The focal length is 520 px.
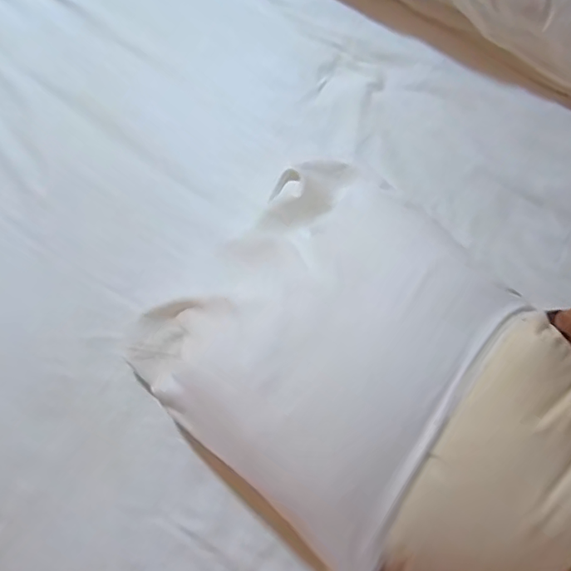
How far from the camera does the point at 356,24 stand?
844 millimetres

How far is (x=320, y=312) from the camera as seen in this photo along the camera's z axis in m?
0.564

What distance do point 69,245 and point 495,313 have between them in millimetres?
611

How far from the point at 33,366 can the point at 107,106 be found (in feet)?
1.354

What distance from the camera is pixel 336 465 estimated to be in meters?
0.521

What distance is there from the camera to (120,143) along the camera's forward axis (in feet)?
2.772

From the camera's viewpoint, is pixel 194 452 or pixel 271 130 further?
pixel 271 130

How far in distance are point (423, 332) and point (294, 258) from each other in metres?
0.176

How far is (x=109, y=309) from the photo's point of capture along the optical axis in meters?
0.784

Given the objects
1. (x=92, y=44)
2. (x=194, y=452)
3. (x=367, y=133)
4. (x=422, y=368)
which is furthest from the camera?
(x=92, y=44)

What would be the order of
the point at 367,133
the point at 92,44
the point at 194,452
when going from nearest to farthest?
1. the point at 194,452
2. the point at 367,133
3. the point at 92,44

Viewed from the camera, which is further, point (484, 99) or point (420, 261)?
point (484, 99)

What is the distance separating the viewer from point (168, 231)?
80.1 cm

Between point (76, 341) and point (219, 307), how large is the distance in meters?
0.247

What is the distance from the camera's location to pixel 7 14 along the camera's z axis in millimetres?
919

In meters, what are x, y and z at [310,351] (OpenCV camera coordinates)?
(0.028, 0.069, 0.554)

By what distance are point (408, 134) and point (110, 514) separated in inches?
26.72

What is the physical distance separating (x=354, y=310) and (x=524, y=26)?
0.494m

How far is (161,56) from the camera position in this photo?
877 mm

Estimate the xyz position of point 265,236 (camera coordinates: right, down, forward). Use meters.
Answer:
(-0.025, -0.066, 0.708)

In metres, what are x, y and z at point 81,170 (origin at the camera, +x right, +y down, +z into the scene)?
(-0.313, -0.179, 0.840)

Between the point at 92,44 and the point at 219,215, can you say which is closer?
the point at 219,215

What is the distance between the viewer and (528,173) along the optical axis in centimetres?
76.5
